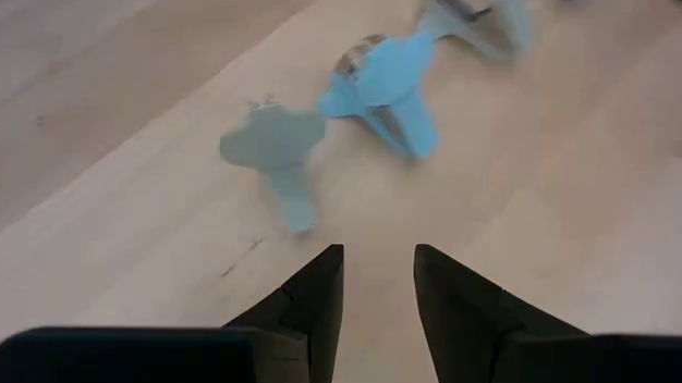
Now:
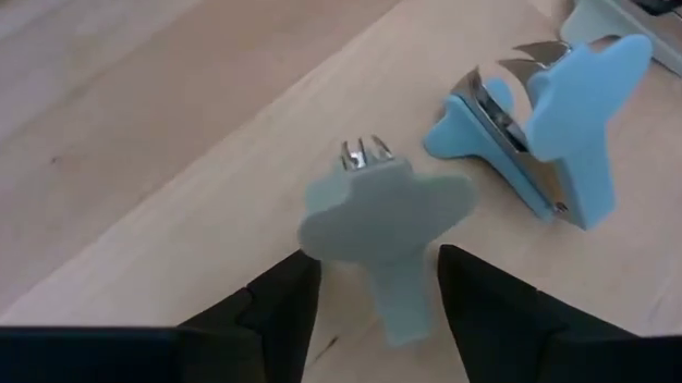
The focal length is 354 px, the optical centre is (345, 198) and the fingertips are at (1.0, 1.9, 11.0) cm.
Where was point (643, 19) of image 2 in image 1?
[466, 23]
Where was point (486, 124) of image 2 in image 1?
[353, 91]
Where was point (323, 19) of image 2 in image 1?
[247, 18]
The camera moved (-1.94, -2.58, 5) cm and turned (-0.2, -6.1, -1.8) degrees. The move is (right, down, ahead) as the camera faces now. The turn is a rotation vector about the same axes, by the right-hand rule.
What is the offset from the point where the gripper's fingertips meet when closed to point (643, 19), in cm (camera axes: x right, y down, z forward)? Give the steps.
Same point in image 1: (466, 23)
Lens distortion: small
With the camera's turn undone = (466, 23) rotated by (0.2, 6.1, 1.8) degrees = (516, 18)
Shift in x = 516 - 643 = -127 px
Pixels from centre = 516 - 345 = 171 px
Depth = (focal length × move right - pixels from centre × move ahead) / shift = (354 × (-1.94) - 171 × 5) / (-127) = (-686.76 - 855) / (-127) = -1541.76 / (-127) = 12.1 cm
Right of the camera = (x - centre x) × depth / focal length = (643 - 345) × 12.1 / 354 = 10.2 cm
Down from the camera = (y - centre y) × depth / focal length = (19 - 198) × 12.1 / 354 = -6.1 cm
Offset = (right, down, depth) - fingertips = (10.2, -6.1, 12.1) - (1.0, 1.9, 11.0) = (9.2, -8.0, 1.1) cm
Between the fingers? no
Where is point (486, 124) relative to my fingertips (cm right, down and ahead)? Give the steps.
Same point in image 1: (353, 91)
Lens distortion: small
With the camera's turn undone = (353, 91) rotated by (0.2, 6.1, 1.8) degrees = (394, 90)
Shift in x = 394 - 486 = -92 px
Pixels from centre = 394 - 345 = 49 px
Depth = (focal length × move right - pixels from centre × move ahead) / shift = (354 × (-1.94) - 49 × 5) / (-92) = (-686.76 - 245) / (-92) = -931.76 / (-92) = 10.1 cm
Right of the camera = (x - centre x) × depth / focal length = (486 - 345) × 10.1 / 354 = 4.0 cm
Down from the camera = (y - centre y) × depth / focal length = (124 - 198) × 10.1 / 354 = -2.1 cm
Offset = (right, down, depth) - fingertips = (4.0, -2.1, 10.1) - (1.0, 1.9, 11.0) = (3.0, -4.0, -0.9) cm
Between the fingers? no
